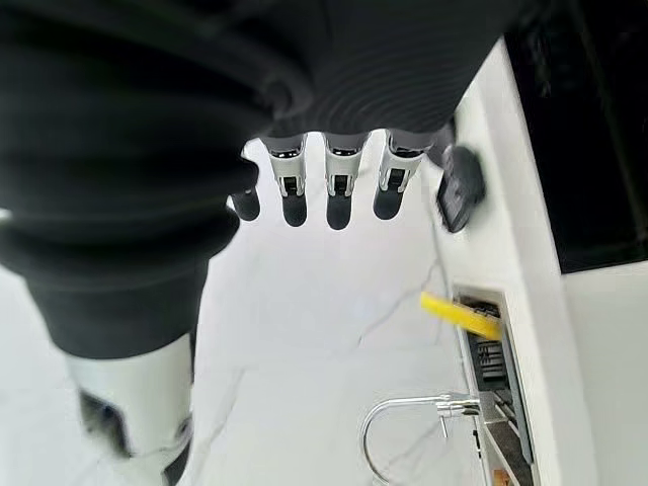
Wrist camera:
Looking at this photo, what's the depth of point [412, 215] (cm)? The depth is 86.2 cm.
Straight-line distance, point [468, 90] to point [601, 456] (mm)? That's roughly 448 mm.
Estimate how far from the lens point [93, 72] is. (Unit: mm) I'd estimate 37 mm.
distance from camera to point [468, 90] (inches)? Estimated at 15.3 in.
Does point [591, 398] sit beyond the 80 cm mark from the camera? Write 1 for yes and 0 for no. 0
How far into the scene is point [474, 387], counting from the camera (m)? Roughly 0.676 m from the viewpoint.
